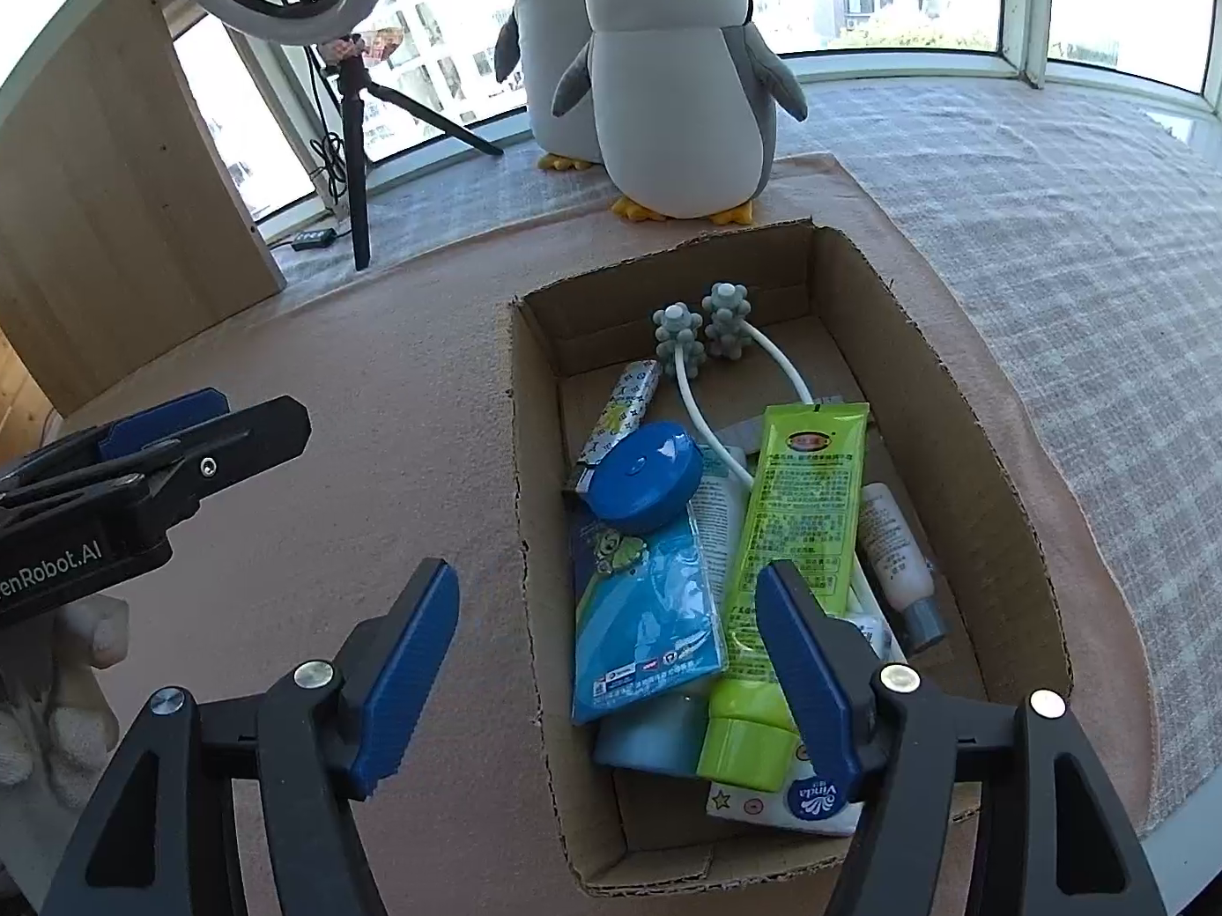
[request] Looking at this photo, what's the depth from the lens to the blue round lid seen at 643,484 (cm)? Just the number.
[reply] 20.7
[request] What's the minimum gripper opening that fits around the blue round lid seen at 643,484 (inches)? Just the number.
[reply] 1.8
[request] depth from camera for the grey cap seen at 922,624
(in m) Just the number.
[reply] 0.178
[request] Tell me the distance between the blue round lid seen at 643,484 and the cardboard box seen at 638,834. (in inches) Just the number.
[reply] 5.6
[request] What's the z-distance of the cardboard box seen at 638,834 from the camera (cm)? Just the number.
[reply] 16.9
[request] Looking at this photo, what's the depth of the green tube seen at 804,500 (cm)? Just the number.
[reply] 18.8
